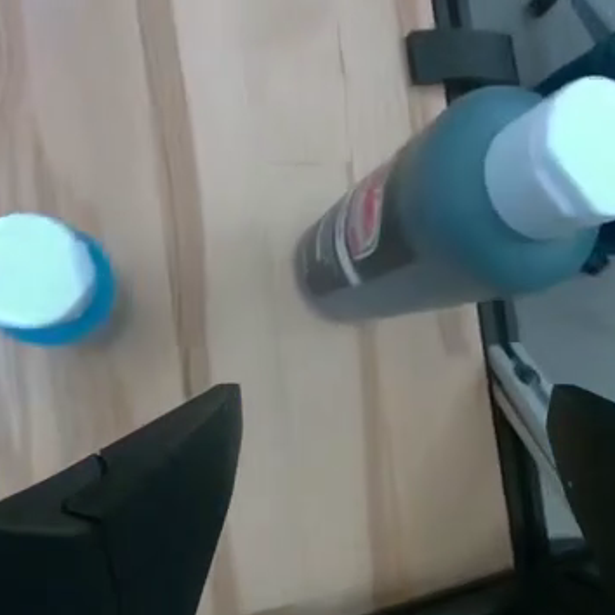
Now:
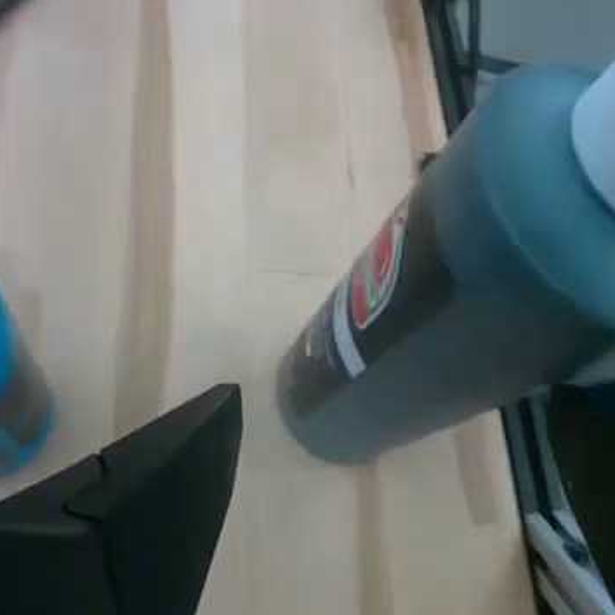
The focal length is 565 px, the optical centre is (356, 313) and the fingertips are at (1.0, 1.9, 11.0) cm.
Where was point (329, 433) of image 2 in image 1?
[338, 310]
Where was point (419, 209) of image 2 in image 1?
[390, 193]
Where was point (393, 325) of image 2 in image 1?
[377, 265]
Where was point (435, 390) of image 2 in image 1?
[410, 302]
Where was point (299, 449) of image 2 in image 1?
[314, 317]
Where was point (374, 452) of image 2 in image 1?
[372, 320]
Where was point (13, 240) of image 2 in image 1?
[65, 163]
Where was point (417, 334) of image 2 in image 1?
[394, 273]
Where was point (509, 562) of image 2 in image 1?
[474, 383]
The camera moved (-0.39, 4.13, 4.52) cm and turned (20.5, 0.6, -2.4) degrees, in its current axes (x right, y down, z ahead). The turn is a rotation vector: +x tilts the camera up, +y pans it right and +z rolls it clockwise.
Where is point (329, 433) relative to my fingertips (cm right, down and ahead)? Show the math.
Match in image 1: (338, 310)
Lens distortion: small
Without the rotation = (338, 310) rotated by (-20.5, -0.6, 2.4) degrees = (326, 520)
Parallax in y = 520 - 433 = 87 px
Pixels from centre = 520 - 313 = 207 px
Depth = (focal length * move down - pixels from centre * move ahead) / parallax = (565 * 4.13 - 207 * 4.52) / 87 = (2333.45 - 935.64) / 87 = 1397.81 / 87 = 16.1 cm
Right of the camera = (x - centre x) * depth / focal length = (329 - 356) * 16.1 / 565 = -0.8 cm
Down from the camera = (y - centre y) * depth / focal length = (433 - 313) * 16.1 / 565 = 3.4 cm
Offset = (right, down, depth) - fingertips = (-0.8, 3.4, 16.1) - (1.0, 1.9, 11.0) = (-1.8, 1.5, 5.1) cm
Between the fingers? no
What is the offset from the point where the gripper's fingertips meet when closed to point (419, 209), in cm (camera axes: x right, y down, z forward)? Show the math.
Match in image 1: (390, 193)
Lens distortion: small
Without the rotation = (390, 193) rotated by (-20.5, -0.6, 2.4) degrees = (384, 399)
Parallax in y = 399 - 209 = 190 px
Pixels from centre = 399 - 313 = 86 px
Depth = (focal length * move down - pixels from centre * move ahead) / parallax = (565 * 4.13 - 86 * 4.52) / 190 = (2333.45 - 388.72) / 190 = 1944.73 / 190 = 10.2 cm
Right of the camera = (x - centre x) * depth / focal length = (419 - 356) * 10.2 / 565 = 1.1 cm
Down from the camera = (y - centre y) * depth / focal length = (209 - 313) * 10.2 / 565 = -1.9 cm
Offset = (right, down, depth) - fingertips = (1.1, -1.9, 10.2) - (1.0, 1.9, 11.0) = (0.1, -3.8, -0.8) cm
Between the fingers? no
